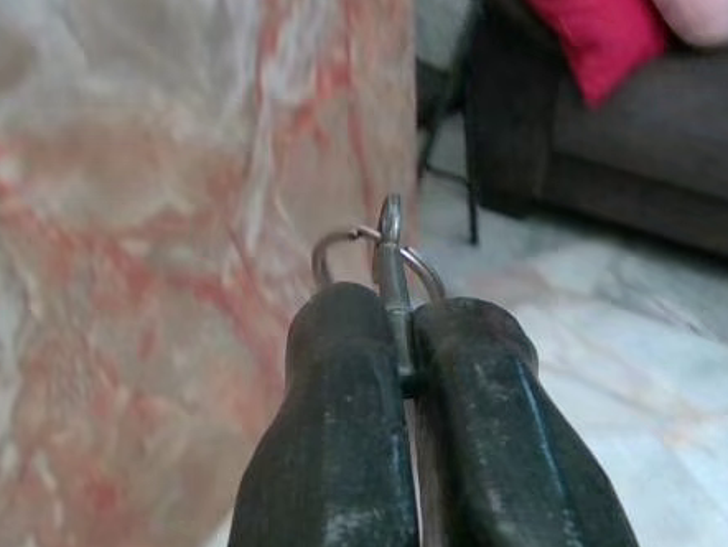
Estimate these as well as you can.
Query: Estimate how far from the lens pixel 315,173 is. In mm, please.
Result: 687 millimeters.
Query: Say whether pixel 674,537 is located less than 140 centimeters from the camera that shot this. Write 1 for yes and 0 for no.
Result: 1
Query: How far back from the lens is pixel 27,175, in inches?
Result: 16 inches.
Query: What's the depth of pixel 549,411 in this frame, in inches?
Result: 3 inches.
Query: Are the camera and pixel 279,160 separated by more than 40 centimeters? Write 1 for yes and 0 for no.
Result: 1
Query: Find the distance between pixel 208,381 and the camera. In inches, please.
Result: 24 inches.
